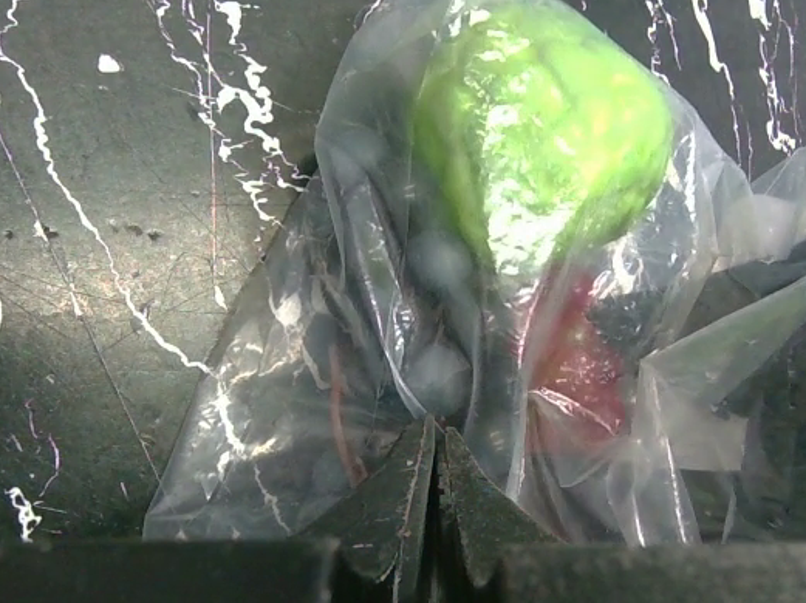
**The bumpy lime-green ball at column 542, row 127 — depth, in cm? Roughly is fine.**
Roughly 15 cm.

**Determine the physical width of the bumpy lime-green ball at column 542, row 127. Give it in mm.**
Roughly 68 mm.

